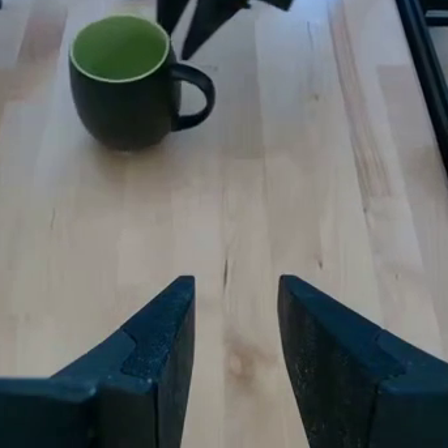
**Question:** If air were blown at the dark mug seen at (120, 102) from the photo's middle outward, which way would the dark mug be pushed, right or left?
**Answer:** left

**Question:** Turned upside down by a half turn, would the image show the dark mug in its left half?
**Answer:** no

